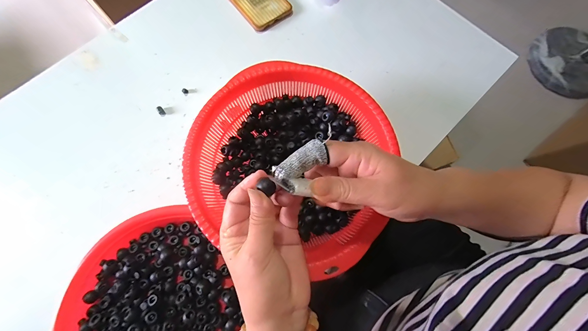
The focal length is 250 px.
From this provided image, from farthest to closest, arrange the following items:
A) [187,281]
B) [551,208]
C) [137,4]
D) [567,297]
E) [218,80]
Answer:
[137,4] → [218,80] → [187,281] → [551,208] → [567,297]

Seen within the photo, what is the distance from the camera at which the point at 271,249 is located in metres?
0.198

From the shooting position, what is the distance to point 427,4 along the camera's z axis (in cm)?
45.4

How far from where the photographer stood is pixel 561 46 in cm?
97.1

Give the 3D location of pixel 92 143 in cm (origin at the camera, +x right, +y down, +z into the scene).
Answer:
(-30.3, -3.2, 37.9)

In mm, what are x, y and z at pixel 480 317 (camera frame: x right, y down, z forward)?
(136, 111, 185)

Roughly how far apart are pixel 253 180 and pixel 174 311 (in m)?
0.217

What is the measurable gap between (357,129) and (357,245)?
15.1 centimetres

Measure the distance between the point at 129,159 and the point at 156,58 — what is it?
0.561ft

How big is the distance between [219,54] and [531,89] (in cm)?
125.6

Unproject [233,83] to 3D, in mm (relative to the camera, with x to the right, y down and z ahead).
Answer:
(-73, -98, 301)

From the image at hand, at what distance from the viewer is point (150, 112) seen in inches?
15.12

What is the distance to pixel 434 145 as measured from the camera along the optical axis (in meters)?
0.517

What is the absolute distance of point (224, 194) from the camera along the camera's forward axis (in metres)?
0.315

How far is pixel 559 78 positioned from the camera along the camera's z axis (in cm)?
94.9

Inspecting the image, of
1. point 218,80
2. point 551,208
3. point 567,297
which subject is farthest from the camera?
point 218,80

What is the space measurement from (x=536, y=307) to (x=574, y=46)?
1.327 metres

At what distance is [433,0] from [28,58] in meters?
1.473

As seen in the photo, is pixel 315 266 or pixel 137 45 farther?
pixel 137 45

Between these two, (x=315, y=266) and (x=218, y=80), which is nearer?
(x=315, y=266)

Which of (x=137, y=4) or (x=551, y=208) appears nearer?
(x=551, y=208)

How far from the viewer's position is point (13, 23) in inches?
39.78

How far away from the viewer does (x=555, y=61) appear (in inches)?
36.99
